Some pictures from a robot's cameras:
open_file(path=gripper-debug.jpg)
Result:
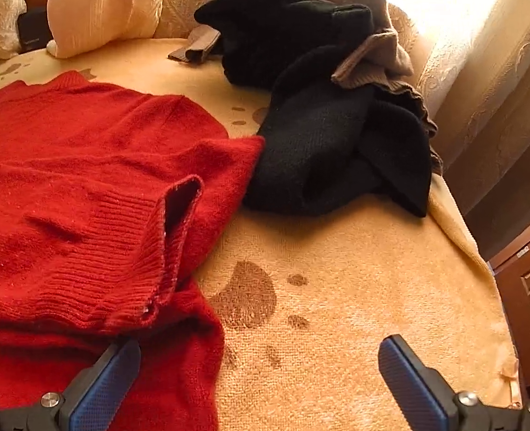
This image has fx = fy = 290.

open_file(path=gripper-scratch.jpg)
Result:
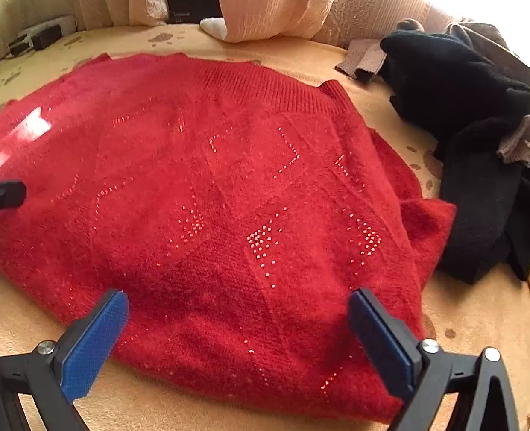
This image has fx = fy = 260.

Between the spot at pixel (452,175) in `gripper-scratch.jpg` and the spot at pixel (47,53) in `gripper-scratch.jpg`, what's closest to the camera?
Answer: The spot at pixel (452,175) in `gripper-scratch.jpg`
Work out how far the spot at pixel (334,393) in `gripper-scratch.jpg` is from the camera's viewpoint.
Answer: About 101 mm
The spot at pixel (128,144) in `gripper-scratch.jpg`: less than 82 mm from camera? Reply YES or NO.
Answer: NO
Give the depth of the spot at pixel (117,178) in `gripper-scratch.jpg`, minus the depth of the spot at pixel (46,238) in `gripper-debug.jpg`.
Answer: 26 mm
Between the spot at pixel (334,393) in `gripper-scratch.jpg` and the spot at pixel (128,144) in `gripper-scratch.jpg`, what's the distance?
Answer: About 208 mm
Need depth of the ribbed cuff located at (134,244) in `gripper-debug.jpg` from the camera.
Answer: About 138 mm
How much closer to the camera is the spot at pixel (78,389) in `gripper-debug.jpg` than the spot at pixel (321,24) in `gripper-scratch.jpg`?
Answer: 236 mm
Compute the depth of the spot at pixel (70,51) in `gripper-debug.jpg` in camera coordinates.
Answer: About 280 mm
